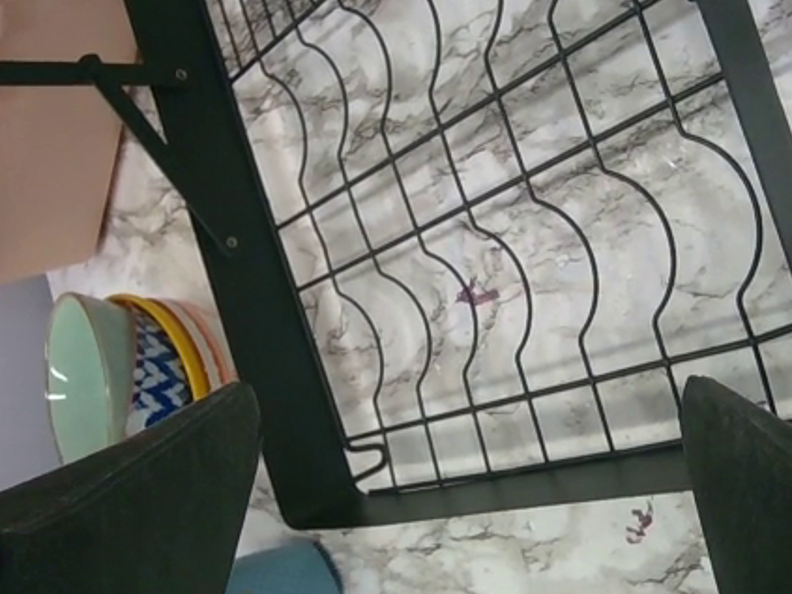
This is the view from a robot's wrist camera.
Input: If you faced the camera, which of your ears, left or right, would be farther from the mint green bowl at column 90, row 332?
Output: left
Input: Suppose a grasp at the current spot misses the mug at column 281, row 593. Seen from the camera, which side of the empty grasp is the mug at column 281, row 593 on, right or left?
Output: left
